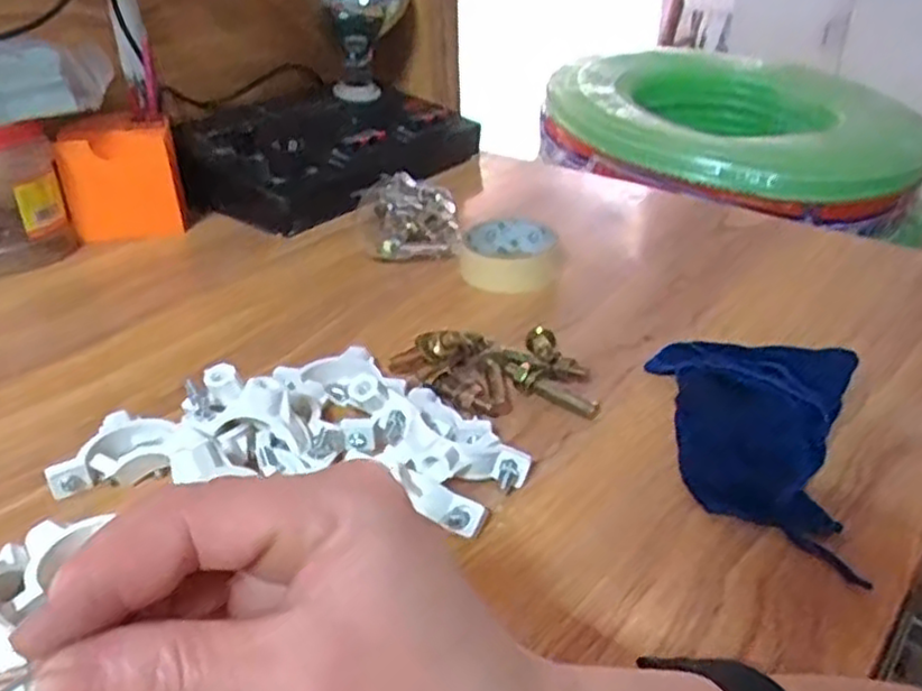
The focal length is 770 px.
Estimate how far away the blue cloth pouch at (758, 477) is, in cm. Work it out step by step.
Opposite edges: (848, 349), (848, 582)
Physical size ≈ 13.5 cm
Apparent size = 582 - 349 = 233 px
Distance from the camera = focal length · physical size / apparent size = 770 · 13.5 / 233 = 44.6 cm
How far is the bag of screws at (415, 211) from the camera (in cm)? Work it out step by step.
Opposite edges: (358, 217), (458, 217)
Physical size ≈ 9.5 cm
Apparent size = 458 - 358 = 100 px
Distance from the camera = focal length · physical size / apparent size = 770 · 9.5 / 100 = 73.2 cm
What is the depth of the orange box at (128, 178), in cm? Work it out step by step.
Opposite edges: (59, 178), (180, 178)
Physical size ≈ 11.5 cm
Apparent size = 180 - 59 = 121 px
Distance from the camera = focal length · physical size / apparent size = 770 · 11.5 / 121 = 73.2 cm
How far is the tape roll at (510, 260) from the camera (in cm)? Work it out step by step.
Opposite edges: (459, 256), (561, 256)
Physical size ≈ 8.7 cm
Apparent size = 561 - 459 = 102 px
Distance from the camera = focal length · physical size / apparent size = 770 · 8.7 / 102 = 65.7 cm
